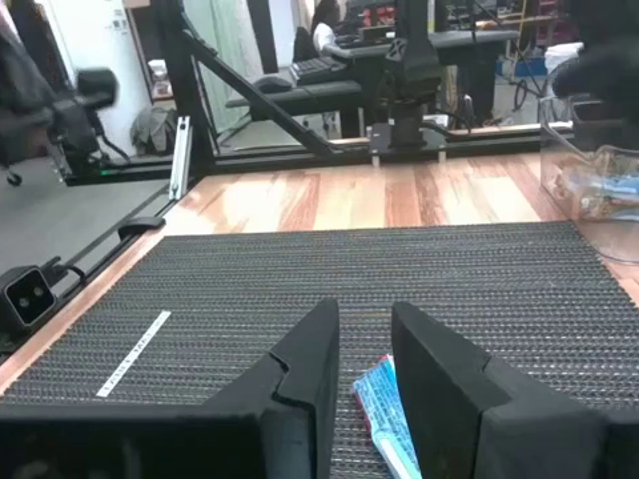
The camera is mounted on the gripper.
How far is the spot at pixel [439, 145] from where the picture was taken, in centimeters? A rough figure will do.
72 cm
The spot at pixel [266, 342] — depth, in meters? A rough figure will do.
0.36 m
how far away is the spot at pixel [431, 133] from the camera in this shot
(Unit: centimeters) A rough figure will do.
76 cm
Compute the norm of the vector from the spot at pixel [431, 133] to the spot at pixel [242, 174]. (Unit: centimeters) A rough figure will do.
34 cm
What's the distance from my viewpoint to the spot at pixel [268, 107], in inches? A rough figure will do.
29 in
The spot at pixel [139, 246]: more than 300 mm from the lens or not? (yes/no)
yes
